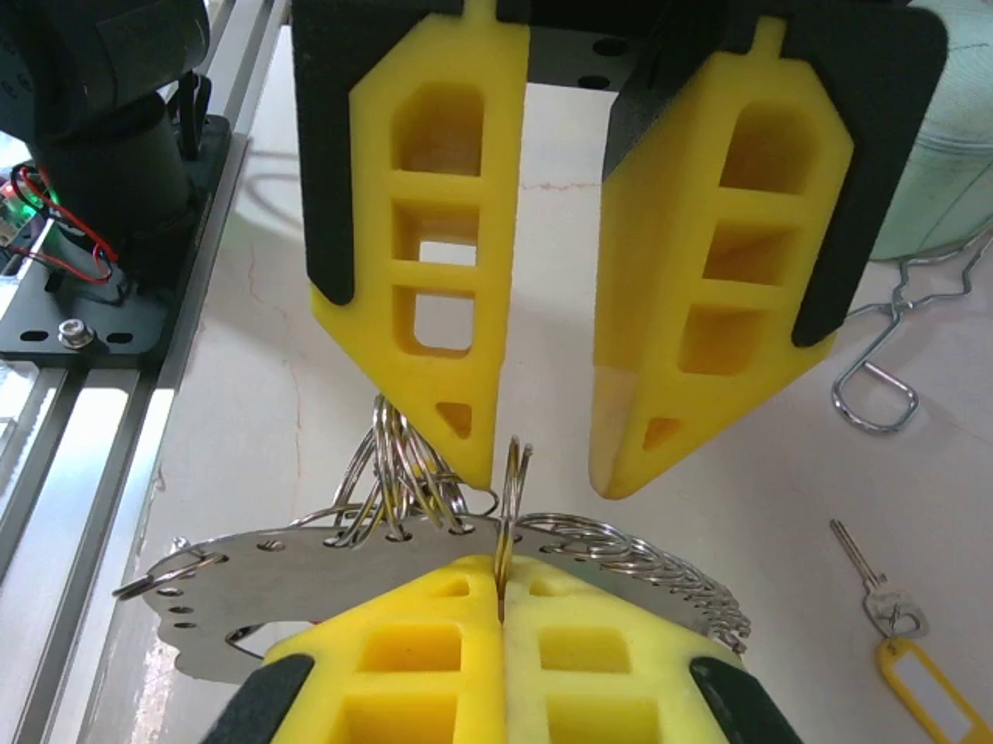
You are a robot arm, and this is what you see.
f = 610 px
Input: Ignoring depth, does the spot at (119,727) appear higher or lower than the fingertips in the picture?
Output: In the picture, the spot at (119,727) appears lower than the fingertips.
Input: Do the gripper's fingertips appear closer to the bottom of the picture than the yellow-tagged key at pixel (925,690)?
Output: No.
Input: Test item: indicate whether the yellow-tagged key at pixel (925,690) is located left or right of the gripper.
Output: I'm going with right.
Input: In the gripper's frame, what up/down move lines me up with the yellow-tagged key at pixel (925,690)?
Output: Move the gripper 14.0 cm down.
